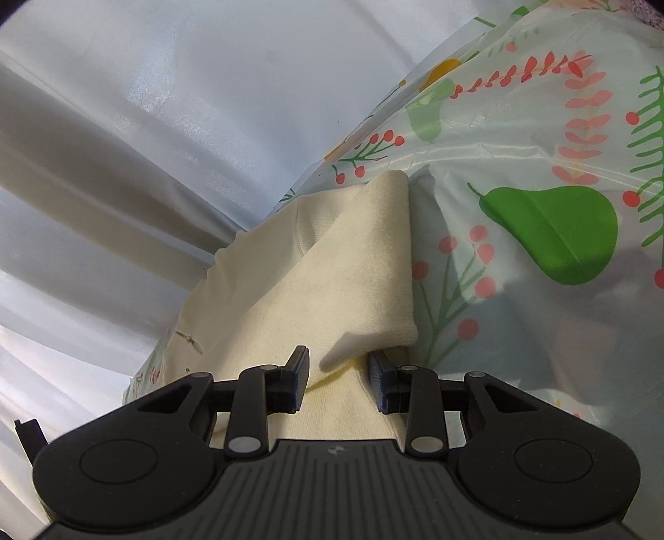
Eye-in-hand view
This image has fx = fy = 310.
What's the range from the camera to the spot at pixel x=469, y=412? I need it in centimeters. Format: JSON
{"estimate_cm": 7.6}
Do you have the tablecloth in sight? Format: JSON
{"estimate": true}
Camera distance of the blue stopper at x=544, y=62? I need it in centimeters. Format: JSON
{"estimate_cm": null}
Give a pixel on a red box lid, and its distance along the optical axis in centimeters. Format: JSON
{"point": null, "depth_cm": null}
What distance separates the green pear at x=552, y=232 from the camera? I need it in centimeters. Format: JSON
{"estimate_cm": 12.8}
